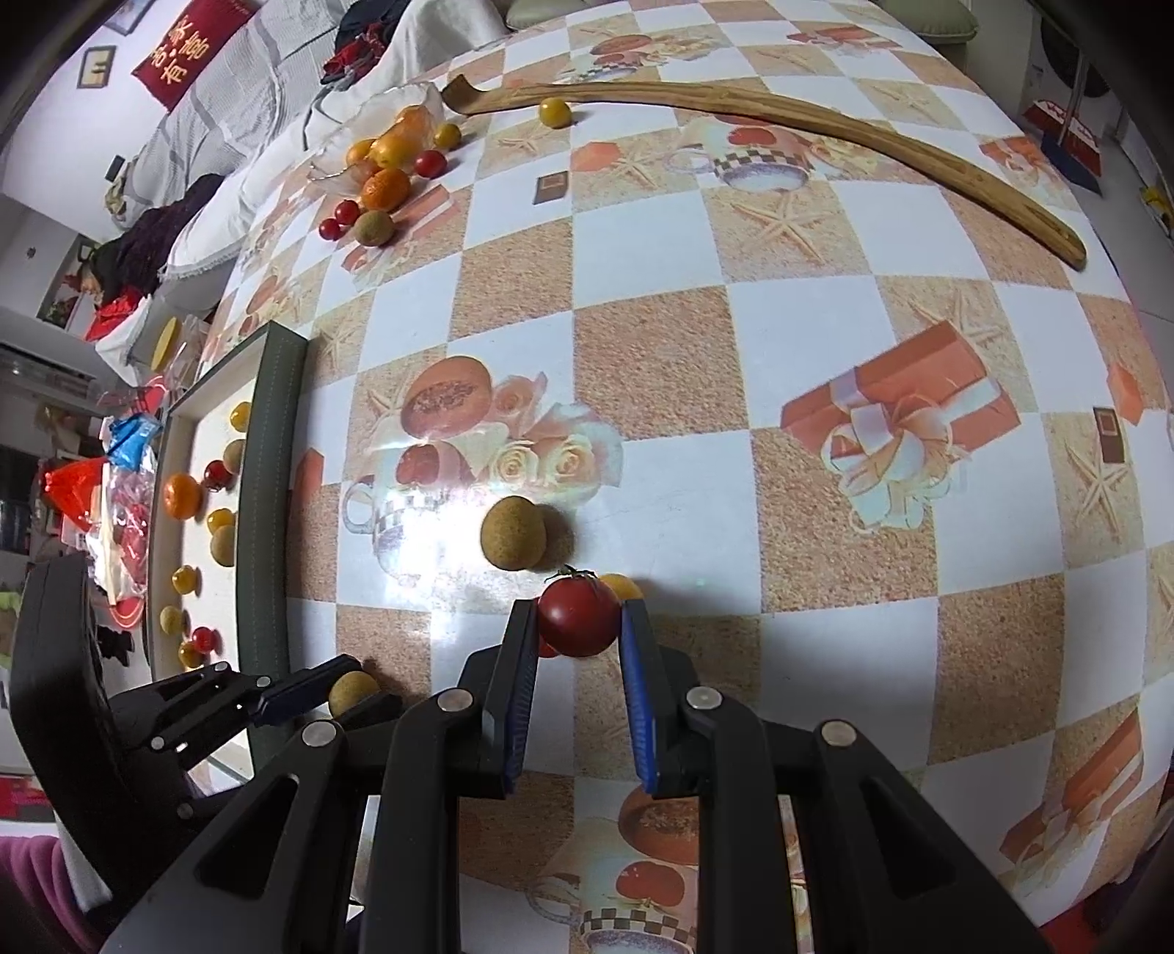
[request] With the gripper opened to 1cm, will the red cherry tomato at pixel [579, 615] fit between the fingers? (yes/no)
[reply] no
[request] Depth of the red cherry tomato at pixel [579, 615] from the viewer? No need to be exact.
[reply] It's about 11cm away.
